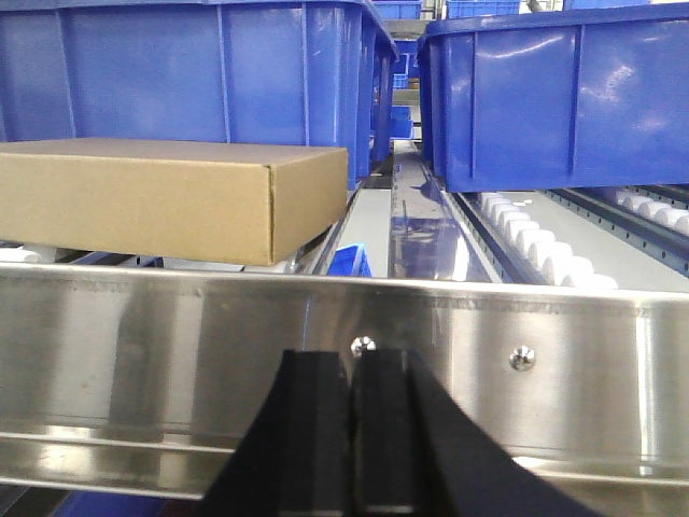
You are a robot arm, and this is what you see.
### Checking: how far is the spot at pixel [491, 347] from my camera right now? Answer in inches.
about 7.8 inches

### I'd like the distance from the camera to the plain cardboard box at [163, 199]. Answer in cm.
about 28.8 centimetres

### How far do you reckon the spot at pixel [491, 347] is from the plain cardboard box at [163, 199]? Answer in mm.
about 187 millimetres

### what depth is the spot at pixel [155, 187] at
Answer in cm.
about 28.7 centimetres

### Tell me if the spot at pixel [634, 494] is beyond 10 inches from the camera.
no

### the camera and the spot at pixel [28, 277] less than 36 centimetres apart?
yes

